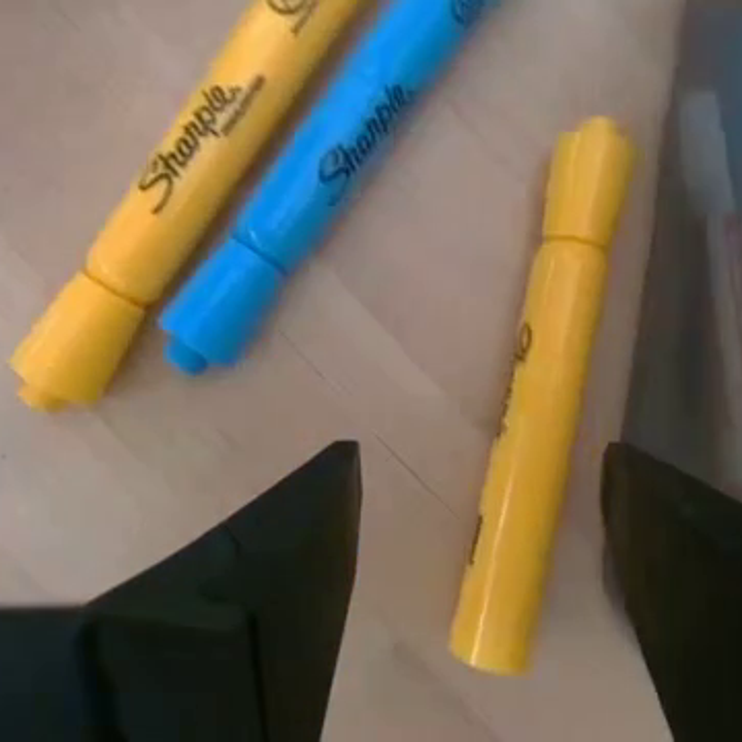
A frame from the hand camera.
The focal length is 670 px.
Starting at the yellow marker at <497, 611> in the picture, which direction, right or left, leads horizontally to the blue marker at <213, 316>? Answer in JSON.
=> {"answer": "left"}
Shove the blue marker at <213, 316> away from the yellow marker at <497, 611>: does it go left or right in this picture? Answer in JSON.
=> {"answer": "left"}
